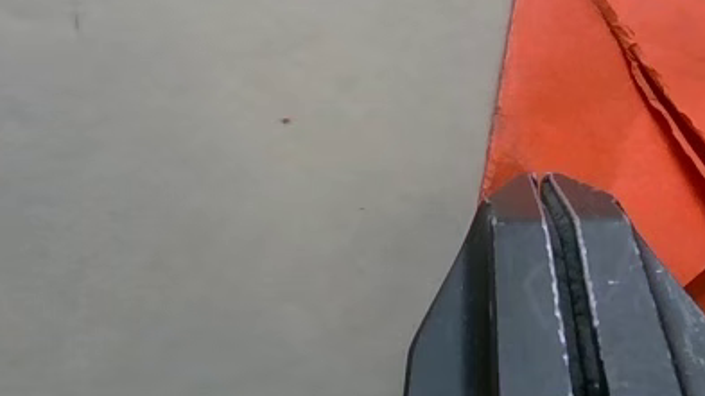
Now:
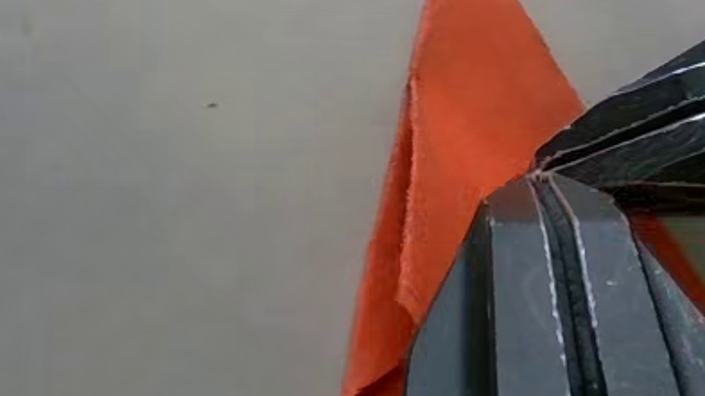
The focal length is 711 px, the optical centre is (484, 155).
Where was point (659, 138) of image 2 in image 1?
moved
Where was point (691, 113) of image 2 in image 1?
moved
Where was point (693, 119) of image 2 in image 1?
moved
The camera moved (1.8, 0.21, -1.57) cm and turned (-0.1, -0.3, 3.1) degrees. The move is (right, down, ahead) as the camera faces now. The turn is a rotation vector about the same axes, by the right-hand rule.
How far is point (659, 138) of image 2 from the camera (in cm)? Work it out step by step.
Same point in image 1: it moved, so can't triangulate
Depth by eye: about 11.6 cm
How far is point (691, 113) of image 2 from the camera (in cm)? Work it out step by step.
Same point in image 1: it moved, so can't triangulate
Depth by eye: about 11.8 cm
